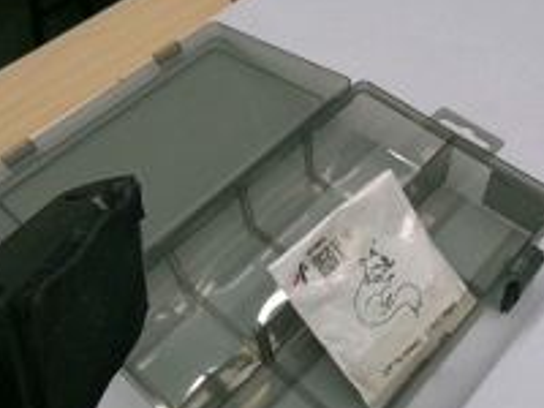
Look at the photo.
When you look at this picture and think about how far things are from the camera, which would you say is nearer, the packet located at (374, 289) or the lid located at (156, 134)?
packet
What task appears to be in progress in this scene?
A small white packet appears to be being placed into or removed from a compartment box.
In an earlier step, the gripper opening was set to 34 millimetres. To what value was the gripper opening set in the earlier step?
The gripper opening was set to 34 millimetres.
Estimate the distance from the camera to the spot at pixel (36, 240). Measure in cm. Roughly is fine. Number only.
8
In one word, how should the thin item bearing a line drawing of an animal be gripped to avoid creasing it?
Gently.
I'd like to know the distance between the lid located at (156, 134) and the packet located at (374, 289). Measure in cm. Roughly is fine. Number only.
18
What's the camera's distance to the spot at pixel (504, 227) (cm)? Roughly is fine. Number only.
31
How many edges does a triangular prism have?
A triangular prism has nine edges.
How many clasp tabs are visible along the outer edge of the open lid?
Two clasp tabs are visible along the outer edge of the lid.
